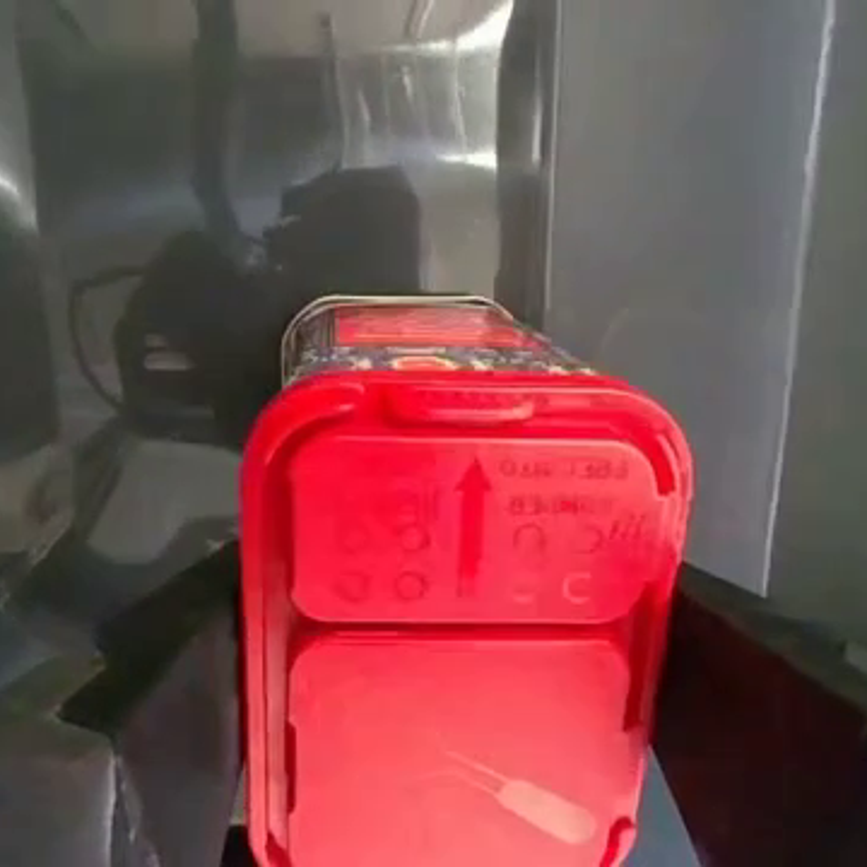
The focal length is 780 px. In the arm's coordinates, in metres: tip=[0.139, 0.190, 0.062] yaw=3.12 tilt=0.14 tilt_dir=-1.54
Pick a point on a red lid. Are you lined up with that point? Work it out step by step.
Red lid: at (461, 632)
Going straight down, the gripper lands at: (442, 568)
Error right in the image ≈ 0.000 m
Error up in the image ≈ 0.003 m
Image right, in the arm's axes = (cos(yaw), sin(yaw)) = (cos(3.12), sin(3.12)) = (-1.000, 0.022)
Image up, in the arm's axes = (-sin(yaw), cos(yaw)) = (-0.022, -1.000)
Move = error right * image right + error up * image up = 0.000 * (-1.000, 0.022) + 0.003 * (-0.022, -1.000) = (0.000, -0.003) m
New position = tip + move = (0.139, 0.190) + (0.000, -0.003) = (0.139, 0.187) m
Distance to move = sqrt(0.000^2 + (-0.003)^2) = 0.003 m
Lined up (within 0.02 m)? 0.003 < 0.02, so yes
